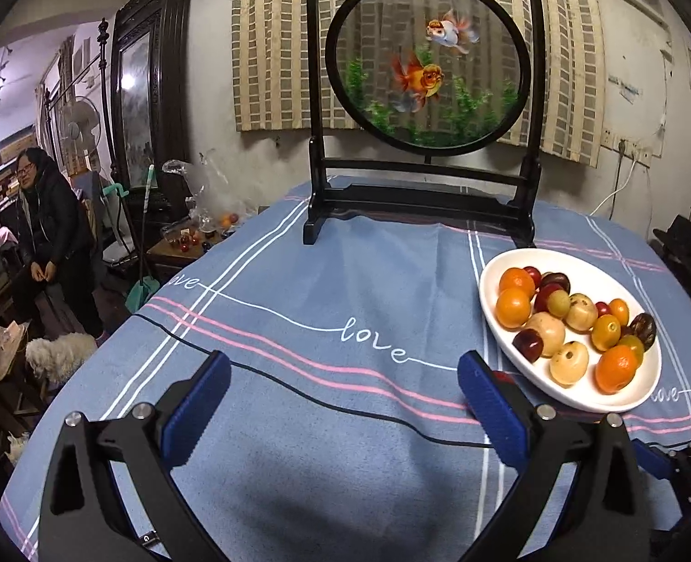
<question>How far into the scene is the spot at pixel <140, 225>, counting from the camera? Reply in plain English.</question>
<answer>It's roughly 48 inches from the lens.</answer>
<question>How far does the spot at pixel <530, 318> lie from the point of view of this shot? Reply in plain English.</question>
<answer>Maybe 9 inches.</answer>
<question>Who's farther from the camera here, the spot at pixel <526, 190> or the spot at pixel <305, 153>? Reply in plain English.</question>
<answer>That would be the spot at pixel <305, 153>.</answer>
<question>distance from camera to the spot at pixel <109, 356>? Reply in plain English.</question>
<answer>About 8 inches.</answer>
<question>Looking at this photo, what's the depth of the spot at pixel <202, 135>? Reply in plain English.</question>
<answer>Somewhere near 46 inches.</answer>
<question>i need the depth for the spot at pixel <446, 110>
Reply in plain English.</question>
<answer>About 13 inches.</answer>
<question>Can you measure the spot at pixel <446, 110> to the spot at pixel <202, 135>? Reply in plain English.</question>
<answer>I get 52 inches.</answer>
